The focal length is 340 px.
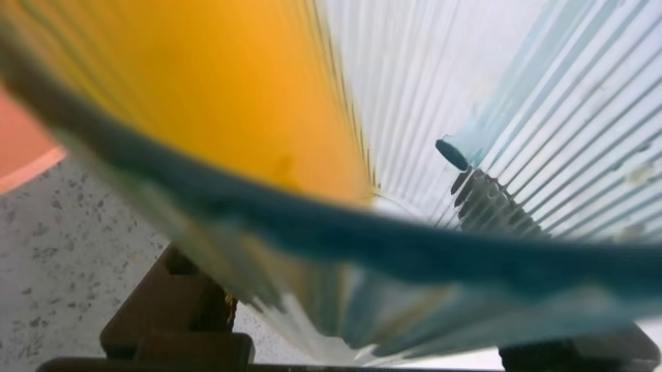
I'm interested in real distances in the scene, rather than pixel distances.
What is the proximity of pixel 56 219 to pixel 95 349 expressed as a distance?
0.065 metres

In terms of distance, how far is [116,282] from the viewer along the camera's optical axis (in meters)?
0.168

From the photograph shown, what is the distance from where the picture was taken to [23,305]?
5.10 inches

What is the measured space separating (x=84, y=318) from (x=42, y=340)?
0.056ft

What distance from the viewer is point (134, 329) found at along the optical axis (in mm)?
65

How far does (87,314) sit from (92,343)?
15 millimetres

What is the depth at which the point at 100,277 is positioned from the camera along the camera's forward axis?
0.160 meters

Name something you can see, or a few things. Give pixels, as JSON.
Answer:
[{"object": "tilted cup", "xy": [415, 257]}]

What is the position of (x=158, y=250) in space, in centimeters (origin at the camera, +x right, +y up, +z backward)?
(-9.9, -3.5, -19.4)

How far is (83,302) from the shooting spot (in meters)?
0.151

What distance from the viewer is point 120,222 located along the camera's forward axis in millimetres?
170

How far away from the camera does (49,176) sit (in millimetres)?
139

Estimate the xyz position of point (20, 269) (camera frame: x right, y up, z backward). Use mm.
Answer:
(-119, -31, -129)

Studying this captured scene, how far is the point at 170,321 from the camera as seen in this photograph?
0.068 meters
